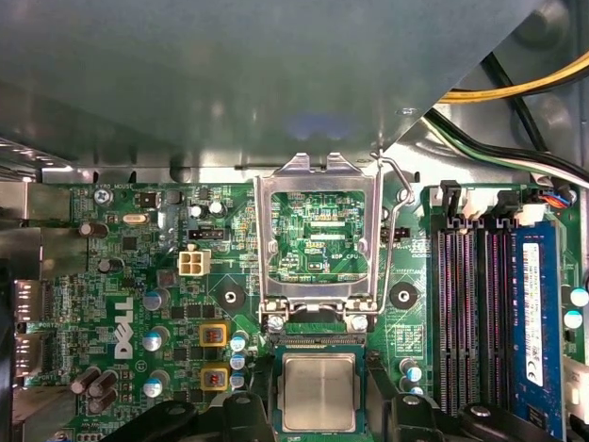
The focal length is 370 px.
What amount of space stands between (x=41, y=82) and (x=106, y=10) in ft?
0.120

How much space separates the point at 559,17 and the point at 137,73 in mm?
206

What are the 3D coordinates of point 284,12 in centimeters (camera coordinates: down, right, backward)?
(-3.1, -0.2, -5.6)

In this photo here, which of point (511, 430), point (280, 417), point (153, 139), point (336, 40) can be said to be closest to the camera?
point (336, 40)

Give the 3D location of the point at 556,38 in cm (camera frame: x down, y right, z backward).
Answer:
(-9.0, 12.9, -18.1)

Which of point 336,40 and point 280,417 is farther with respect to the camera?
point 280,417

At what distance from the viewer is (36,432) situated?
0.134 metres

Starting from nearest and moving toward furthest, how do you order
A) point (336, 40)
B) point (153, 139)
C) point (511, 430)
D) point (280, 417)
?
point (336, 40) → point (511, 430) → point (153, 139) → point (280, 417)

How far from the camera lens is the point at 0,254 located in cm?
13.2

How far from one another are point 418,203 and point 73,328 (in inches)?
6.36

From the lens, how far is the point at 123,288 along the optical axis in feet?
0.534

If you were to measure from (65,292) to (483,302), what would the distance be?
0.182 m

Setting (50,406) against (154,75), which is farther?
(50,406)

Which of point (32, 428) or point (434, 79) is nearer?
point (434, 79)

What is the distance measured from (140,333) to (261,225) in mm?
74

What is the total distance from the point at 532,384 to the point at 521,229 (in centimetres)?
6.1

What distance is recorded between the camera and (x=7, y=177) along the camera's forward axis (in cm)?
15.3

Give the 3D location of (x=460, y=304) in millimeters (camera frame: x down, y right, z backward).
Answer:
(36, 71, -159)

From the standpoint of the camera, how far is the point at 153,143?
0.130m

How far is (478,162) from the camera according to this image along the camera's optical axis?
0.569 ft

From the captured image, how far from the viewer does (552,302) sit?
132 millimetres

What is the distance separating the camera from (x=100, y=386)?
150 mm

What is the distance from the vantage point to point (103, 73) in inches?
2.98
